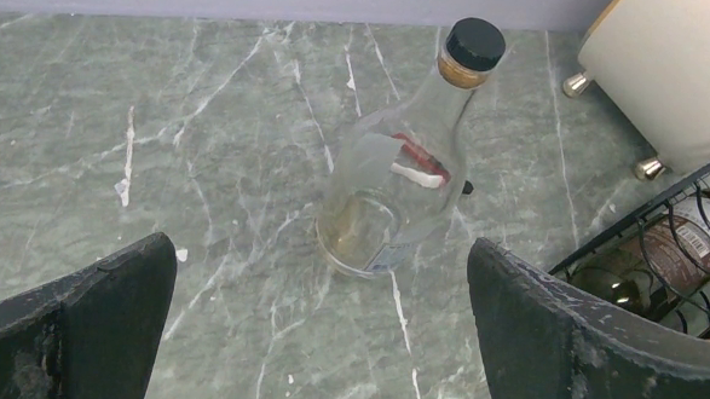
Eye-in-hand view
Q: Distance the end effector must still advance to come level with the bottle at (397,179)?
A: 5.4 inches
Q: How far to the side of the end effector does the black cap at (475,44) lie?
A: 2.8 inches to the right
Q: Guess how far the black cap at (475,44) is from the lens.
A: 10.1 inches
Q: how far left or right do the fingers have to go to be in line with the bottle at (397,179)
A: 1.6 inches to the right
